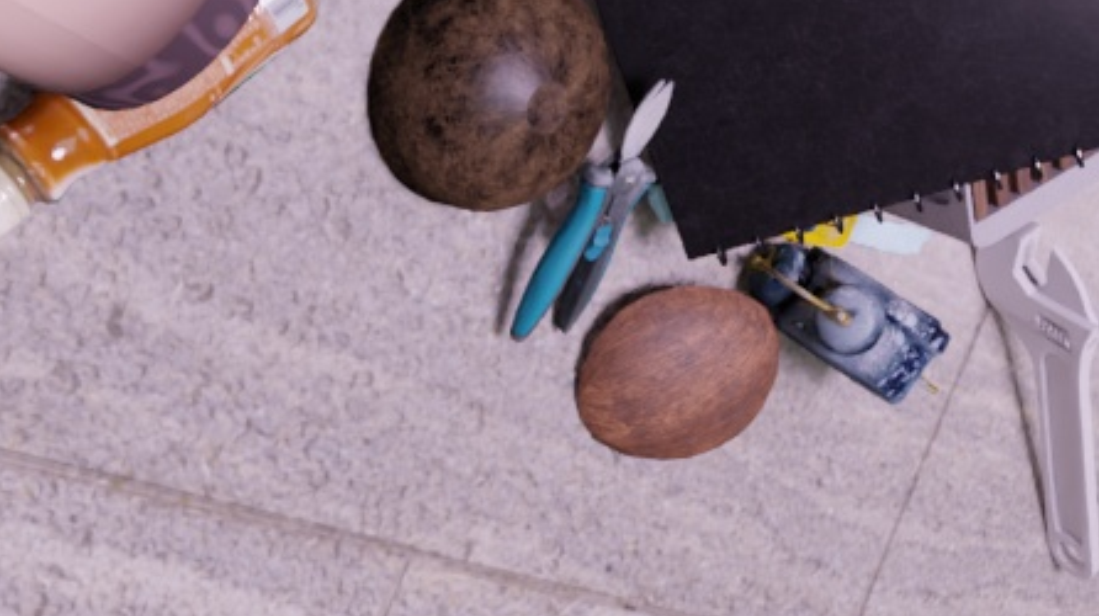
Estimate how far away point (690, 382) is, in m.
1.138
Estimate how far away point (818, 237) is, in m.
1.187
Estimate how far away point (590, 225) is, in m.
1.073
